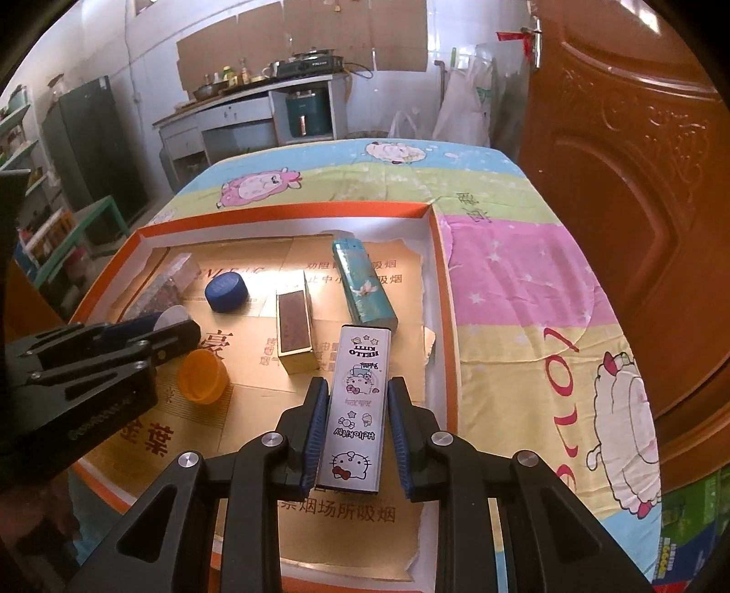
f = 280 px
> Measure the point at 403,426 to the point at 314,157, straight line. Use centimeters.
39.9 cm
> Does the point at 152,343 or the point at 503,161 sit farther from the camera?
the point at 503,161
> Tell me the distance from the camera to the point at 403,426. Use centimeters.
8.7 cm
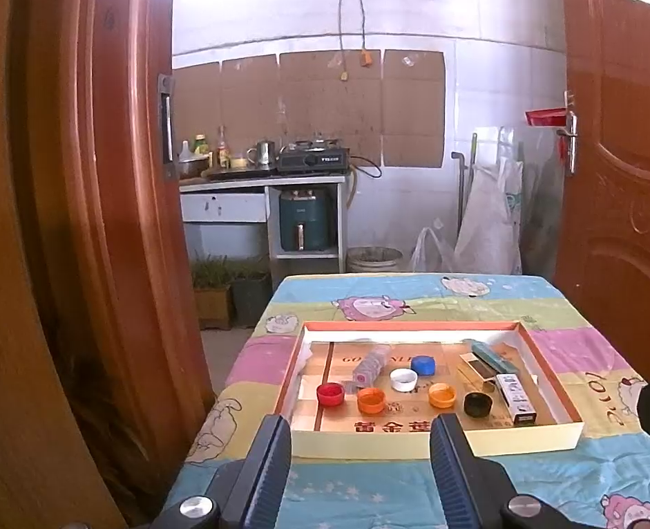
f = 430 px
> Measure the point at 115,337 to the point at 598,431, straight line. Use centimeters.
46.6 cm
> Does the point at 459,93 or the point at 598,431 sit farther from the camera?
the point at 459,93
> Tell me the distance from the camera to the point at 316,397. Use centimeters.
45.3 cm
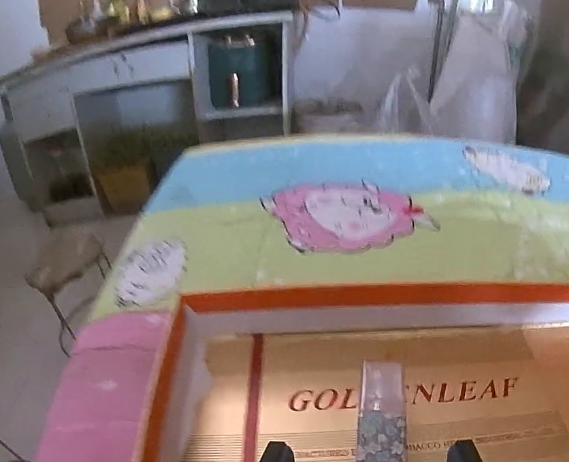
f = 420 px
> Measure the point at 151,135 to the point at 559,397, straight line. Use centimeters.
184.5 cm
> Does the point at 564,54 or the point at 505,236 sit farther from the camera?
the point at 564,54
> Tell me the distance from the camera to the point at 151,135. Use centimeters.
177.4 cm
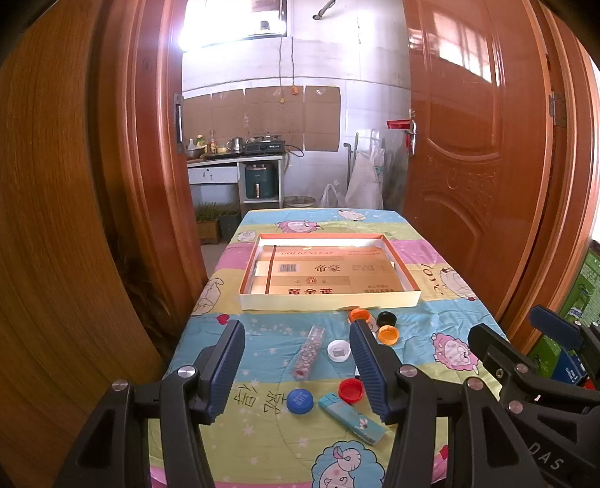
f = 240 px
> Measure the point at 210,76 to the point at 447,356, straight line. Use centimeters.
262.2 cm
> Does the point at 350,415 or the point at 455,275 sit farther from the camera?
the point at 455,275
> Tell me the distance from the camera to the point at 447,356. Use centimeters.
26.7 cm
